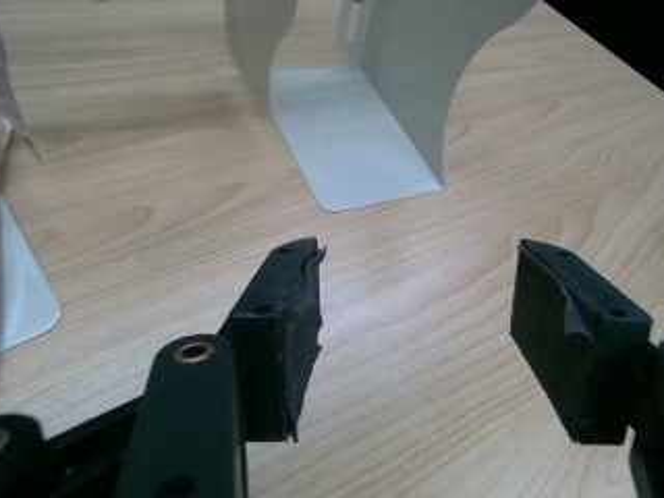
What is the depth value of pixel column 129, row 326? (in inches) It's 7.8 inches away.
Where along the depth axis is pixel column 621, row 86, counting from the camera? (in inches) About 16.9 inches from the camera.
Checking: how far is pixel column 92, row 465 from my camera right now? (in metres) Somewhere near 0.062 metres.
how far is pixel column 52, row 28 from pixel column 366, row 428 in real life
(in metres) 0.319 metres
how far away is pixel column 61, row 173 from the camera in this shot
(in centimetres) That's 24.1 centimetres.
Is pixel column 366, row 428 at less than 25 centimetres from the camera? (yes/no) Yes.
